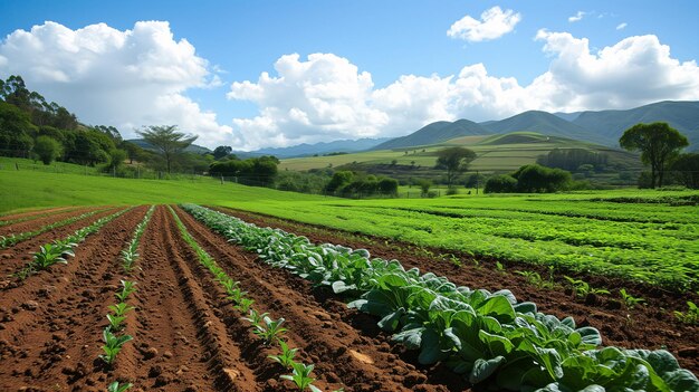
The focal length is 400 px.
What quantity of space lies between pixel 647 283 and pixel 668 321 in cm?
223

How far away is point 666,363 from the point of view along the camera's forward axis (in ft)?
10.0

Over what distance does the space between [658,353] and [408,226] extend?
635 inches

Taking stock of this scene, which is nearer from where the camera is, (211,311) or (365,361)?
(365,361)

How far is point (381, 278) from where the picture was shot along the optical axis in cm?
520

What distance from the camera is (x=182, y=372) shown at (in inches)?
157

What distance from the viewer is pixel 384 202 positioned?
4503 centimetres

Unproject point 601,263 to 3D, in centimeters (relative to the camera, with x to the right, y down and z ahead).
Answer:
(564, 150, 906)

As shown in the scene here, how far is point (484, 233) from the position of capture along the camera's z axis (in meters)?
16.2

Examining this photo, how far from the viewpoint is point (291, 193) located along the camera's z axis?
235ft

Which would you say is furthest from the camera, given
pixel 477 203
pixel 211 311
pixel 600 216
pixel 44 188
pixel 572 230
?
pixel 44 188

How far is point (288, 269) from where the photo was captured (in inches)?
339

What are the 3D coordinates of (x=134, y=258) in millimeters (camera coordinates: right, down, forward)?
(-5110, 1486, 9617)

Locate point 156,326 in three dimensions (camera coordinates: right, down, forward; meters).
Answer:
(-2.55, 1.73, 5.35)

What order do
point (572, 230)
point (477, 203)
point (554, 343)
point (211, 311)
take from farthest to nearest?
point (477, 203) > point (572, 230) > point (211, 311) > point (554, 343)

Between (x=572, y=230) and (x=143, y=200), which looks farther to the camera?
(x=143, y=200)

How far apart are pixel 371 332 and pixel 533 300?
306 cm

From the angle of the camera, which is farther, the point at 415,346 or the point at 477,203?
the point at 477,203

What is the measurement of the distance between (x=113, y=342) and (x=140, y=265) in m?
5.56

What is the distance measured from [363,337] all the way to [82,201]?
41.6 metres

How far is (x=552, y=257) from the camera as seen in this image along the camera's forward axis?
389 inches

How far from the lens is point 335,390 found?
3.56 metres

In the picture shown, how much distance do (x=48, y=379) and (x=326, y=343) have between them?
267 cm
